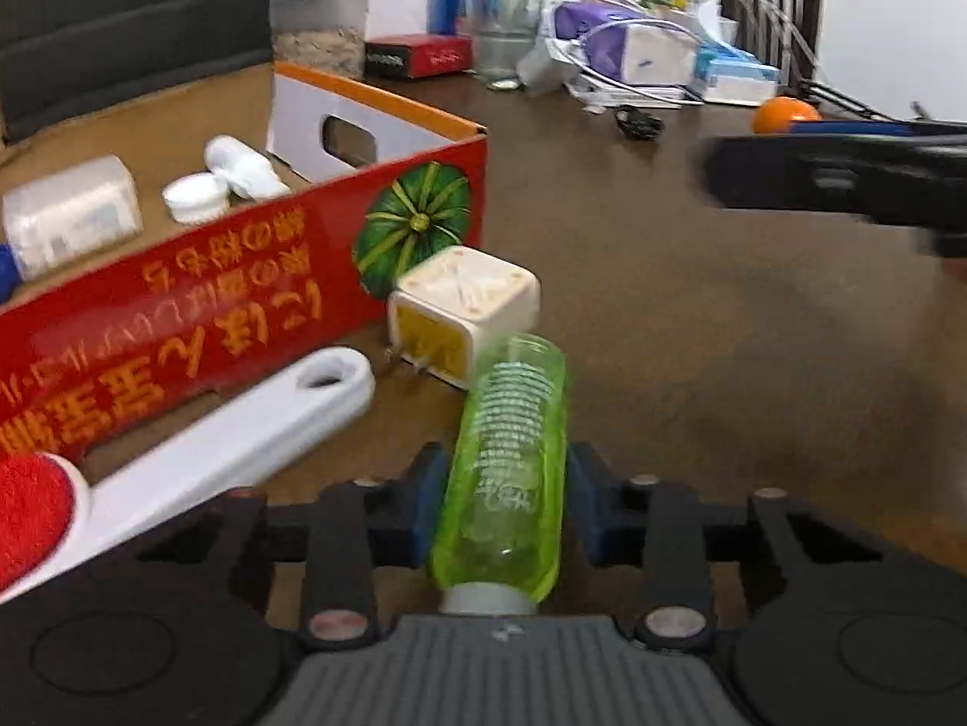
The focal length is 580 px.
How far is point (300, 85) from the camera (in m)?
0.338
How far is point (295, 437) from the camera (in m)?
0.172
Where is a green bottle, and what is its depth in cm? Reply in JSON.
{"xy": [497, 540], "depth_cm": 11.9}
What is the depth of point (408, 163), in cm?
20.5
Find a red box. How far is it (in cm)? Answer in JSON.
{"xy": [424, 54], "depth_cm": 56.7}
